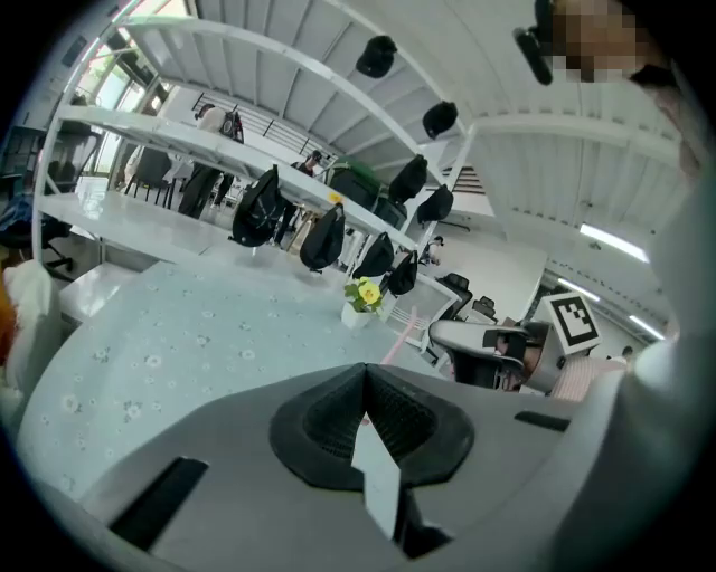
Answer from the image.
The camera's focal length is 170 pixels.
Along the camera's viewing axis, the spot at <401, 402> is 7.4 centimetres out.
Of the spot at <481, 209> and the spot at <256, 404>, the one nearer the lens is the spot at <256, 404>.
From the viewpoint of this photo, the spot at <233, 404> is 5.2 centimetres away.
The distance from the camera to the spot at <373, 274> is 76.1 centimetres.
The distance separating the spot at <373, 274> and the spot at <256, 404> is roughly 71.9 centimetres.
